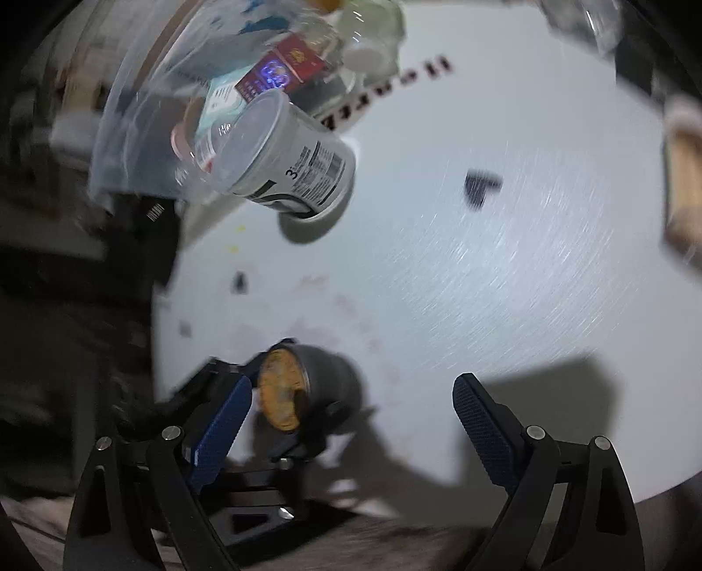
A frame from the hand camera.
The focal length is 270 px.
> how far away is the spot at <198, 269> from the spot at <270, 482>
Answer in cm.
Approximately 35.9cm
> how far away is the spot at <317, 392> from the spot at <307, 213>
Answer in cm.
Approximately 14.7cm
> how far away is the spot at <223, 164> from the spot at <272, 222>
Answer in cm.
Approximately 9.4cm
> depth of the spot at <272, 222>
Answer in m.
Approximately 0.264m
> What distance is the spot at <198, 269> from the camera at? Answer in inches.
Approximately 14.7in
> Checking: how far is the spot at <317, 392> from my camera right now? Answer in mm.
Approximately 140mm
